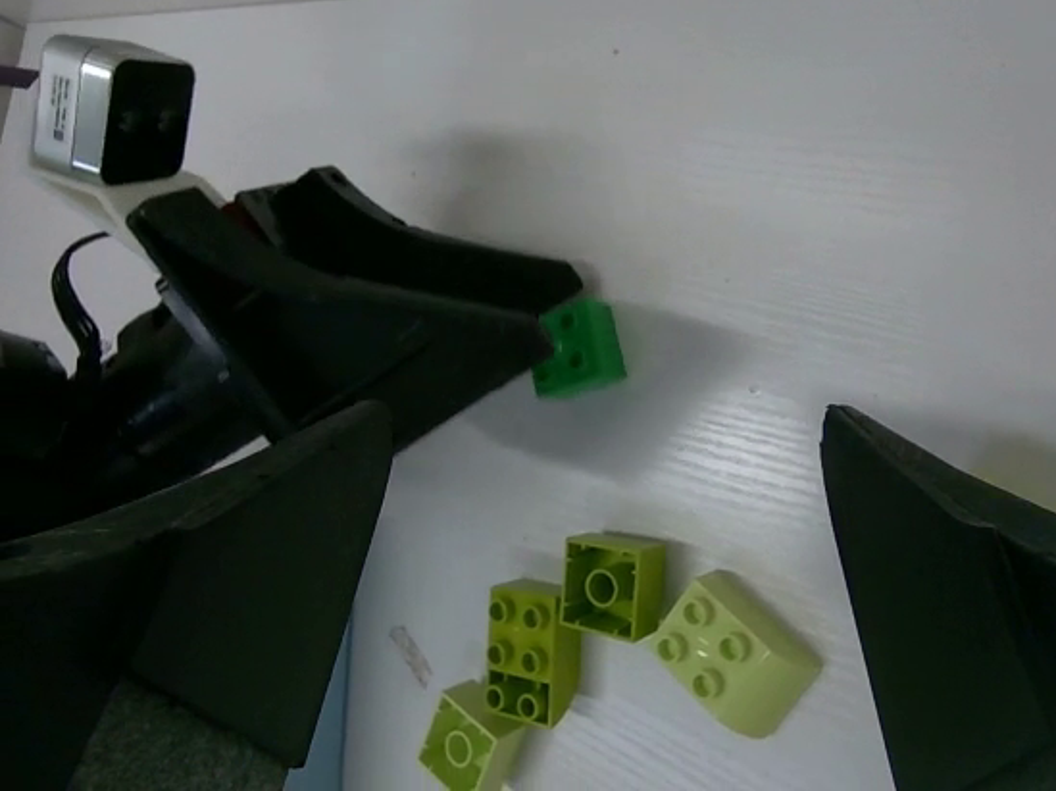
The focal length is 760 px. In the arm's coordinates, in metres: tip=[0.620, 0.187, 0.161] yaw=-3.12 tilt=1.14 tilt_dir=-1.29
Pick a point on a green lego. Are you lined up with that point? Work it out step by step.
Green lego: pixel (720, 641)
Where the gripper would land, going straight down: (806, 445)
Error right in the image ~ -0.025 m
Error up in the image ~ -0.063 m
Image right, in the arm's axes = (cos(yaw), sin(yaw)) = (cos(-3.12), sin(-3.12)) = (-1.000, -0.022)
Image up, in the arm's axes = (-sin(yaw), cos(yaw)) = (0.022, -1.000)
Move = error right * image right + error up * image up = -0.025 * (-1.000, -0.022) + (-0.063) * (0.022, -1.000) = (0.024, 0.064) m
Goal = tip + move = (0.620, 0.187) + (0.024, 0.064) = (0.644, 0.251) m
Distance to move = sqrt(0.024**2 + 0.064**2) = 0.068 m
Lined up (within 0.02 m)? 0.068 >= 0.02, so no
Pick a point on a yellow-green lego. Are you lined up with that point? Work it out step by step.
Yellow-green lego: pixel (472, 743)
Where the gripper would land, going straight down: (806, 445)
Error right in the image ~ -0.130 m
Error up in the image ~ -0.112 m
Image right, in the arm's axes = (cos(yaw), sin(yaw)) = (cos(-3.12), sin(-3.12)) = (-1.000, -0.022)
Image up, in the arm's axes = (-sin(yaw), cos(yaw)) = (0.022, -1.000)
Move = error right * image right + error up * image up = -0.130 * (-1.000, -0.022) + (-0.112) * (0.022, -1.000) = (0.128, 0.115) m
Goal = tip + move = (0.620, 0.187) + (0.128, 0.115) = (0.748, 0.302) m
Distance to move = sqrt(0.128**2 + 0.115**2) = 0.172 m
Lined up (within 0.02 m)? 0.172 >= 0.02, so no
